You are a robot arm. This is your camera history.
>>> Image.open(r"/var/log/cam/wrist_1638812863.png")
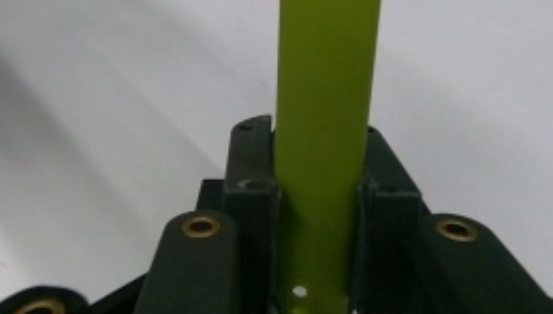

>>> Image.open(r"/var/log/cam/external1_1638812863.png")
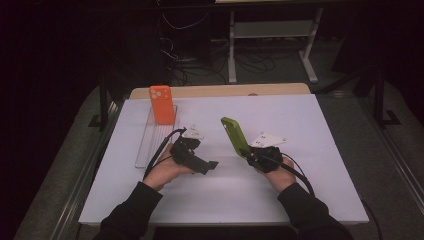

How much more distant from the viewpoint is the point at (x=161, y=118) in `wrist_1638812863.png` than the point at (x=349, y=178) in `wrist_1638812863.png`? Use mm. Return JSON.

{"estimate_mm": 117}

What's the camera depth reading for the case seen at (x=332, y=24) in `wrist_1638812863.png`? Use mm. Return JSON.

{"estimate_mm": 68}

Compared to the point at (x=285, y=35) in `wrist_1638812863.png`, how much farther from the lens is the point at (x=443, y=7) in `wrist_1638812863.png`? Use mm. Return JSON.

{"estimate_mm": 189}

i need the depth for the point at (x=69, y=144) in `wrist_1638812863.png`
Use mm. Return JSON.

{"estimate_mm": 183}

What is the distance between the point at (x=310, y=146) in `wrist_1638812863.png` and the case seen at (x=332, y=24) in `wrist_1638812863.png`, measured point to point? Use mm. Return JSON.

{"estimate_mm": 20}

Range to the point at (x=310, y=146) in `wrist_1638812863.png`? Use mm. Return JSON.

{"estimate_mm": 75}

